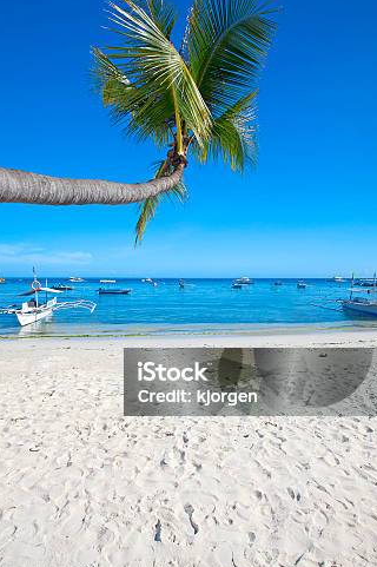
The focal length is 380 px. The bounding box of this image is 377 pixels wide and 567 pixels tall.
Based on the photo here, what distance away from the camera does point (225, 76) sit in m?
5.38

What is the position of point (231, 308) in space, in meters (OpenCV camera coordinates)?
(4.68, 2.65, 42.14)

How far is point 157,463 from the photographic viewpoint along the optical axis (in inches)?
178

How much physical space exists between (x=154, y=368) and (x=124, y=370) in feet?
2.76

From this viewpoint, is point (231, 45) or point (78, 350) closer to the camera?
point (231, 45)

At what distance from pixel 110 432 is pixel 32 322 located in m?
22.7

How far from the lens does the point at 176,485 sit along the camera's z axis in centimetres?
407

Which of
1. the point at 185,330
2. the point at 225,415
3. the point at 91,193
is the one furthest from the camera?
the point at 185,330

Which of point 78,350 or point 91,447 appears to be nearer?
point 91,447

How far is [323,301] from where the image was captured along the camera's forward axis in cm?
5423

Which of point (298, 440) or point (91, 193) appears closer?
point (91, 193)

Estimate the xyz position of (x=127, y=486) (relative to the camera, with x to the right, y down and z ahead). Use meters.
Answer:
(-0.63, 2.07, 4.03)

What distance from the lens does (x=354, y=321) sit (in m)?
29.9

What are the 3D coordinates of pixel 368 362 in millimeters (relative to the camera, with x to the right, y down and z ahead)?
(4672, 2036, 10188)

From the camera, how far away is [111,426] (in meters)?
5.65

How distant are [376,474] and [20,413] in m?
5.04

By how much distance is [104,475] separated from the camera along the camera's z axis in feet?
13.9

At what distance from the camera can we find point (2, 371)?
364 inches

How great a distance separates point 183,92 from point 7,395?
607 cm

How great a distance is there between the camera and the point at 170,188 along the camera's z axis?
16.8 ft

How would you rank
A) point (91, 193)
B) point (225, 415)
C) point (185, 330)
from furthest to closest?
point (185, 330)
point (225, 415)
point (91, 193)

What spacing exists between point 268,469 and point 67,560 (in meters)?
2.27

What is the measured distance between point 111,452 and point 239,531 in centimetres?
198
